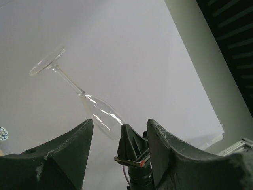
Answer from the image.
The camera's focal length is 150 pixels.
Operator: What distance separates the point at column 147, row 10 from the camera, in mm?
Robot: 679 millimeters.
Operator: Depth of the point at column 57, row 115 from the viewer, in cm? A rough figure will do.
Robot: 67 centimeters.
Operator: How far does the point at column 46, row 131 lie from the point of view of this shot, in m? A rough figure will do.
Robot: 0.67 meters.
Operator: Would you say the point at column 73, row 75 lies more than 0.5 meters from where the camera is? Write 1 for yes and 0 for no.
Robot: 1
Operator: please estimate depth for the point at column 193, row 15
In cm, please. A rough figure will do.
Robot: 200 centimeters.
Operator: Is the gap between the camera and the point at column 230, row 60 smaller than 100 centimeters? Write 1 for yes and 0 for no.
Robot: 0
